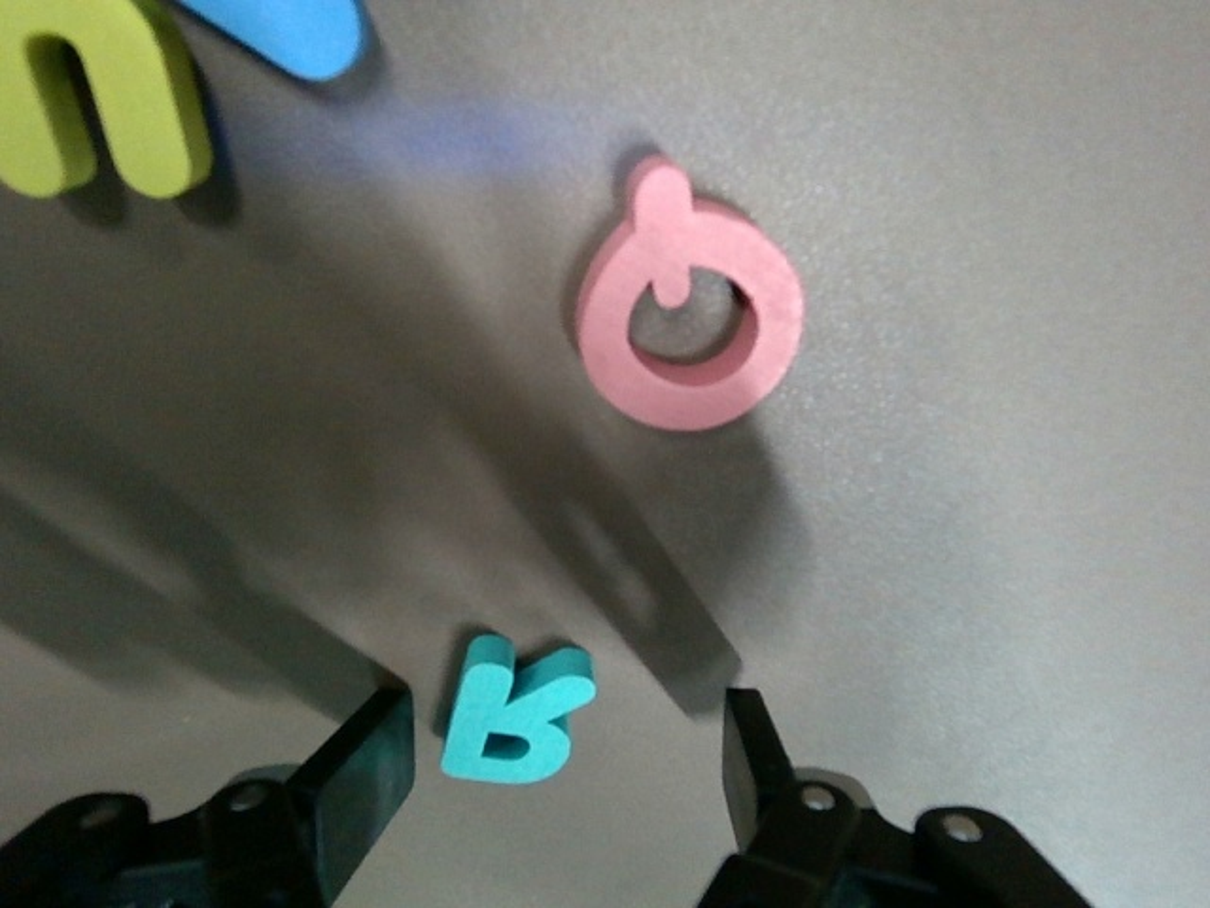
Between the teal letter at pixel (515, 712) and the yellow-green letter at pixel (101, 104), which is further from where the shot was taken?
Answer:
It would be the teal letter.
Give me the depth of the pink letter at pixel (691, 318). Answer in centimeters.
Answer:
About 11.2 centimeters from the camera.
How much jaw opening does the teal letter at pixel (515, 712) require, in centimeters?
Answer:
Around 2.3 centimeters, I'd say.
